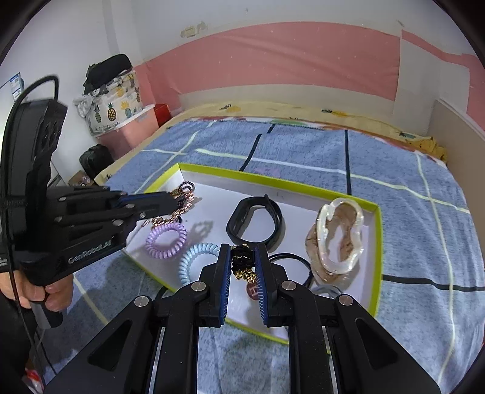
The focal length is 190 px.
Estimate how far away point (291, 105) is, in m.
1.142
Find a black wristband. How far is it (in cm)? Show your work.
Position in the image: (239, 215)
Endpoints: (232, 214), (281, 228)
Apparent size = sqrt((281 - 232)**2 + (228 - 214)**2) = 51 px
Actual size ~ 5.4 cm
Depth = focal length * actual size / apparent size = 190 * 5.4 / 51 = 20.1 cm
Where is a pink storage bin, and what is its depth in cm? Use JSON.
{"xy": [142, 125], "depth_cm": 116.7}
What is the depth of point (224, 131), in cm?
37.5
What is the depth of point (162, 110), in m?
1.364
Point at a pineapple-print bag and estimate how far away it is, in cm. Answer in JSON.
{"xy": [108, 105], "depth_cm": 89.9}
